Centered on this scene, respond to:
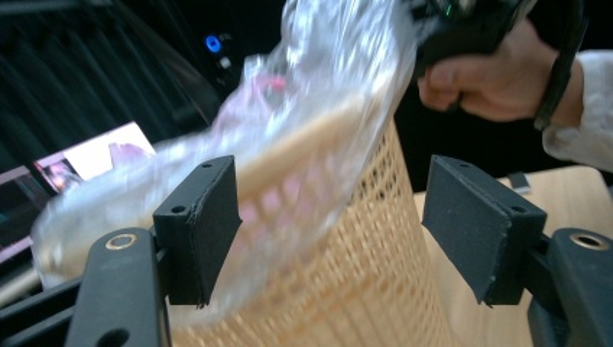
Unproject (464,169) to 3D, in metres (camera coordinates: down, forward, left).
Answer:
(-0.001, 0.093, -0.047)

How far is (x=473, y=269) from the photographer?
0.082 m

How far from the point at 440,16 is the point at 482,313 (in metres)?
0.278

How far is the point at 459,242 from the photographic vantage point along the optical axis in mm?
89

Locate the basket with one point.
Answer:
(362, 288)

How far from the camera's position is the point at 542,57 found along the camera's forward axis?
0.232 m

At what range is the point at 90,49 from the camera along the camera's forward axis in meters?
2.076

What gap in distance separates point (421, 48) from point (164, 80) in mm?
2592

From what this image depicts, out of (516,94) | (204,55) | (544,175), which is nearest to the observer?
(516,94)

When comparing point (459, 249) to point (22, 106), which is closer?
point (459, 249)

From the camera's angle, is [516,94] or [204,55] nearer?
[516,94]

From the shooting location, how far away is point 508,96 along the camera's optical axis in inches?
9.50

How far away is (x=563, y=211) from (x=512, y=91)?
0.755 feet

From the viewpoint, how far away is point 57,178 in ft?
5.469

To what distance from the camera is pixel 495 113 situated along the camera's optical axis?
0.258 meters

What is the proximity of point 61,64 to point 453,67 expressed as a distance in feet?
7.981

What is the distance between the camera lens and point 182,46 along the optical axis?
1.440 m

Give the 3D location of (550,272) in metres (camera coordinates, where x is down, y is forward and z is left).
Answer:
(0.020, 0.063, -0.049)
